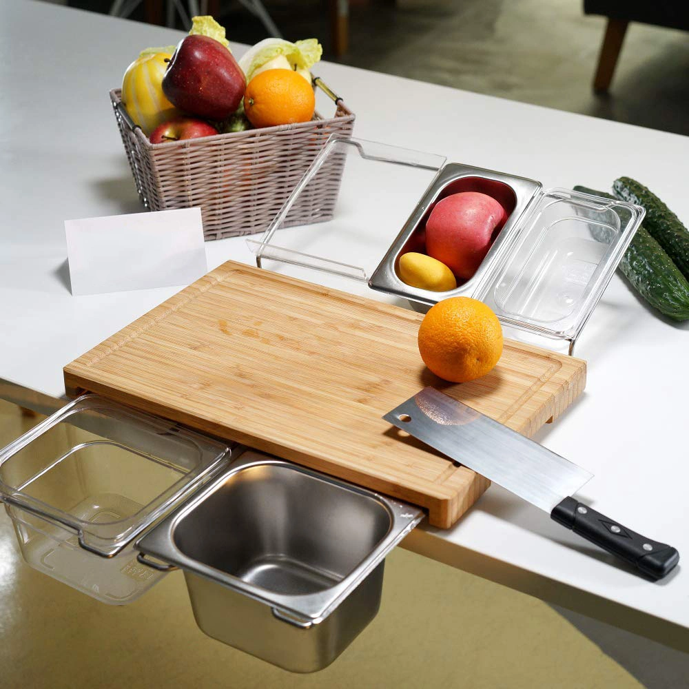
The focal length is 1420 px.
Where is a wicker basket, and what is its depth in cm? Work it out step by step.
Position in the image: (238, 172)
Opposite edges: (133, 174), (342, 170)
Size in the image = √((342 − 133)² + (174 − 170)²) = 209 px
Physical size ≈ 22.8 cm
Distance = focal length × physical size ÷ size in the image = 1420 × 22.8 ÷ 209 = 154.9 cm
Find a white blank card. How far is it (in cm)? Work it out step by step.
Position in the image: (135, 251)
Opposite edges: (69, 259), (202, 244)
Size in the image = √((202 − 69)² + (259 − 244)²) = 134 px
Physical size ≈ 14.0 cm
Distance = focal length × physical size ÷ size in the image = 1420 × 14.0 ÷ 134 = 148.4 cm
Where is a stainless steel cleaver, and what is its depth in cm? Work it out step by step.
Position in the image: (526, 474)
Opposite edges: (408, 399), (672, 567)
Size in the image = √((672 − 408)² + (567 − 399)²) = 313 px
Physical size ≈ 26.3 cm
Distance = focal length × physical size ÷ size in the image = 1420 × 26.3 ÷ 313 = 119.3 cm
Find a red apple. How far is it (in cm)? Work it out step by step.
Position in the image: (463, 231)
Opposite edges: (444, 263), (485, 193)
Size in the image = √((485 − 444)² + (263 − 193)²) = 81 px
Physical size ≈ 8.1 cm
Distance = focal length × physical size ÷ size in the image = 1420 × 8.1 ÷ 81 = 142.0 cm
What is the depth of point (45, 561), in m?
1.243
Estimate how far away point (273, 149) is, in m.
1.543
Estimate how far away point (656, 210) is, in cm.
153.5
